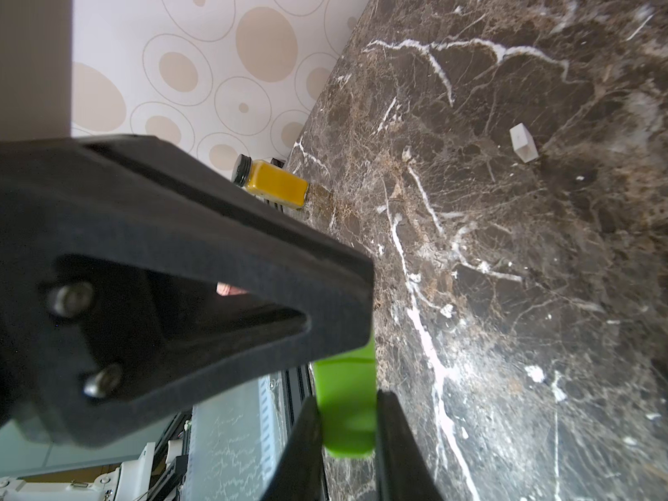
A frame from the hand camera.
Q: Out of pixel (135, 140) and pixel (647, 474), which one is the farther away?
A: pixel (647, 474)
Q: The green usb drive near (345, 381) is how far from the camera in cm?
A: about 8.3 cm
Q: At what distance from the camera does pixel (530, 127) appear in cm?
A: about 17.9 cm
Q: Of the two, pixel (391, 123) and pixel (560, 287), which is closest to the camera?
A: pixel (560, 287)
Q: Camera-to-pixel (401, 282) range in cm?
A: about 24.2 cm
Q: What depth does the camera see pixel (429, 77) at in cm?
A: about 27.2 cm
